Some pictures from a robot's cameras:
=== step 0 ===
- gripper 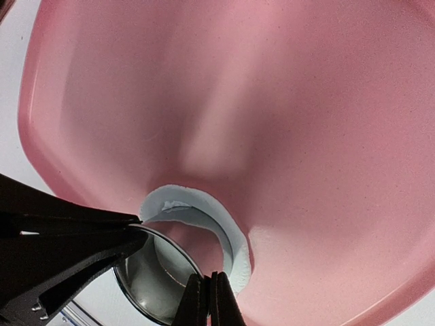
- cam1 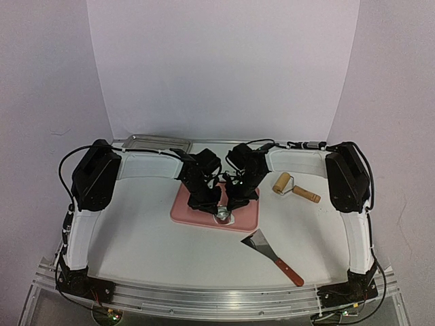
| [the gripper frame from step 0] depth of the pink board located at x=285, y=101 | 0.09 metres |
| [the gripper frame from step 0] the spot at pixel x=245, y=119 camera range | 0.10 metres |
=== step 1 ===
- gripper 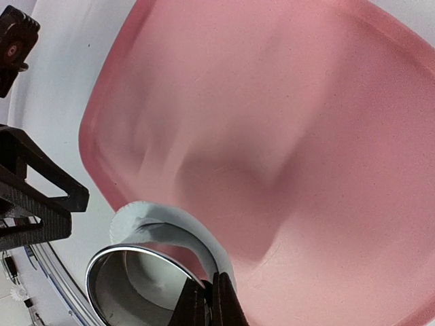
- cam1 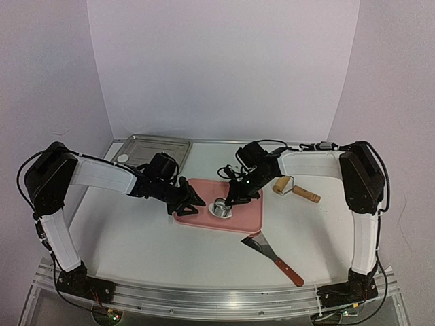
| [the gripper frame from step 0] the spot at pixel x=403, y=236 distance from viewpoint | 0.08 metres |
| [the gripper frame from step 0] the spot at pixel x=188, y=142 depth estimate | 0.11 metres |
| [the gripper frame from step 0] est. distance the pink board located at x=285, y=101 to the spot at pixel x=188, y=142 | 0.05 metres |
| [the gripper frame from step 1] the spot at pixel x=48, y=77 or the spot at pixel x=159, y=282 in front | the spot at pixel x=159, y=282 |
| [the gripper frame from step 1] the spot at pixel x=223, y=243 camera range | 0.15 metres |
